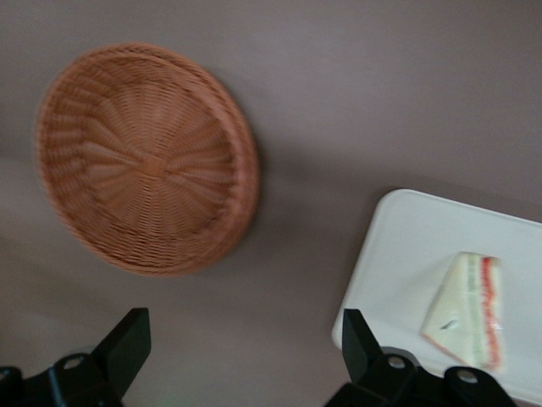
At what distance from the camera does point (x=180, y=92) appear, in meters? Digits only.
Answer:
0.418
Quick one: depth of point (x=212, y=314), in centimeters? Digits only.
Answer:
52.2
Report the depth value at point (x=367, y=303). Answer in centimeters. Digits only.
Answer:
47.9
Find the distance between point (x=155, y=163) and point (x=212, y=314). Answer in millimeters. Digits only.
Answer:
250
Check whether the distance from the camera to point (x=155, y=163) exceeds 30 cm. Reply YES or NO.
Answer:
YES.
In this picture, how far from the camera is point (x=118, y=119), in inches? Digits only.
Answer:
17.3
